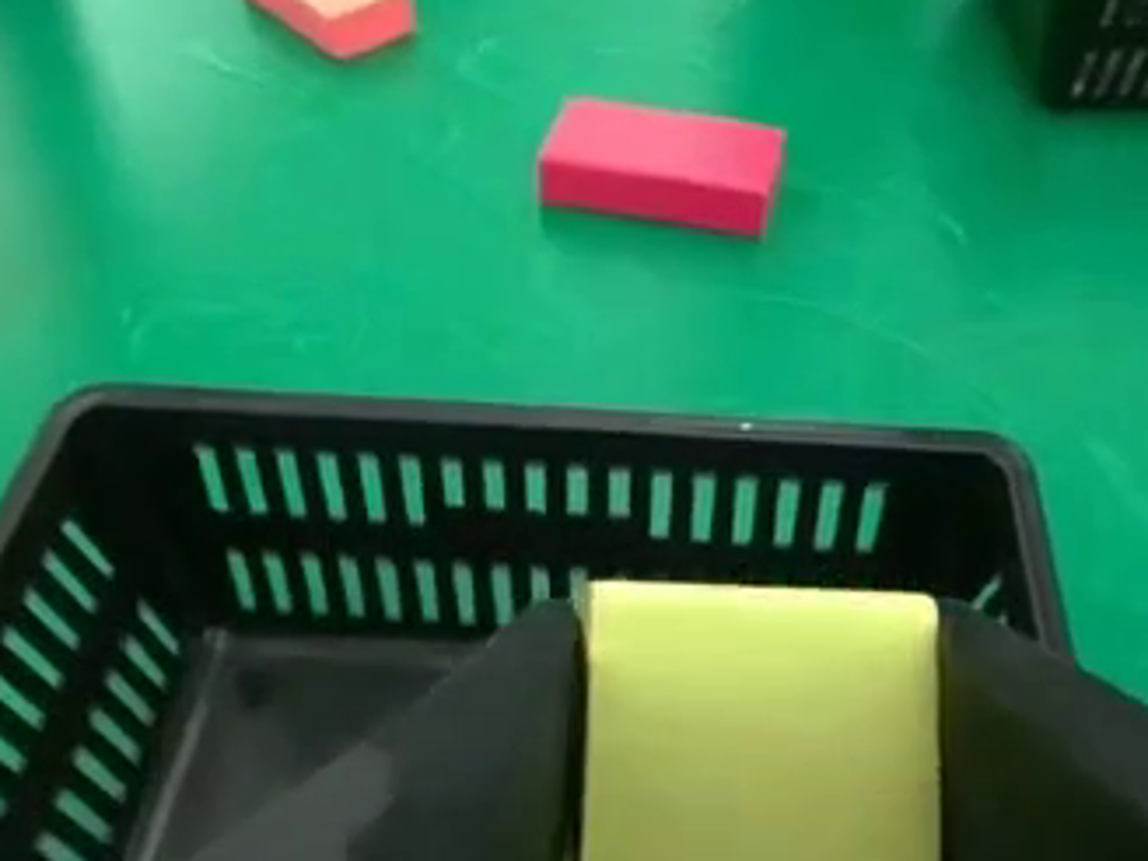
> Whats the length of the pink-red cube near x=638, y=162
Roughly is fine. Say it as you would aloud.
Sixty-two millimetres.
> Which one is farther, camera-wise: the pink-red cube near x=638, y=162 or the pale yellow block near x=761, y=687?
The pink-red cube.
